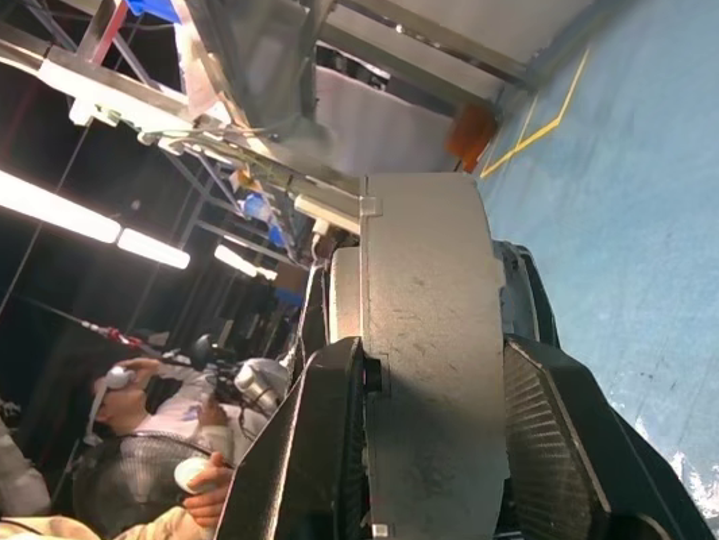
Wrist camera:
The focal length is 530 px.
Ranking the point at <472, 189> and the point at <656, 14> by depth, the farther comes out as the point at <656, 14>.
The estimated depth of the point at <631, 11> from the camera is fifty-three centimetres.
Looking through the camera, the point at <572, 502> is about six centimetres away.
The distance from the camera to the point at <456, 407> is nine centimetres.
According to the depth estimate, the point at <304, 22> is eighty-nine centimetres from the camera.
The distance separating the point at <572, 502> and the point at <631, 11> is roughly sixty centimetres.
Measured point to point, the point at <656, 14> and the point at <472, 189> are forty-eight centimetres apart.
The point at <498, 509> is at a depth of ten centimetres.
